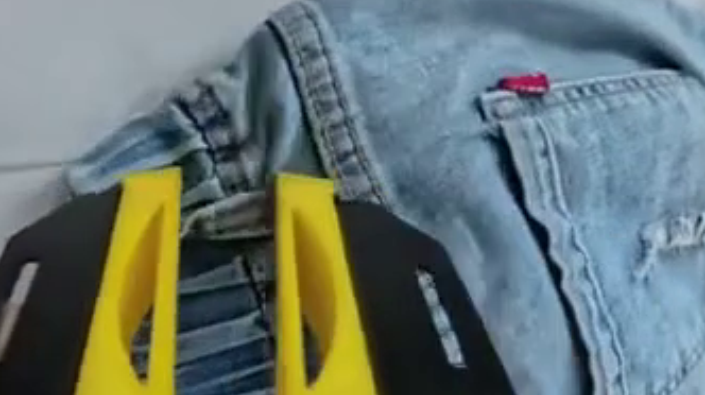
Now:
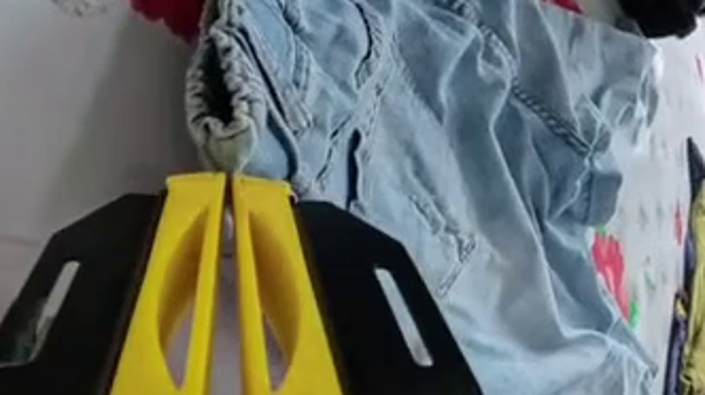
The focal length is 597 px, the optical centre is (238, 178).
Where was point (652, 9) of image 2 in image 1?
out of view
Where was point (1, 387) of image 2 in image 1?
on the gripper
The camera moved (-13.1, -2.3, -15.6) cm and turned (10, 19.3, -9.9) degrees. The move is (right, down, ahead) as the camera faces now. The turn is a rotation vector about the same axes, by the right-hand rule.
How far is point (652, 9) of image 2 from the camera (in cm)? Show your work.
Same point in image 1: out of view, so can't triangulate
Depth: about 76.0 cm
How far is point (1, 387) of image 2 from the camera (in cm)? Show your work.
Same point in image 1: it moves with the camera, so can't triangulate
Depth: about 7.5 cm
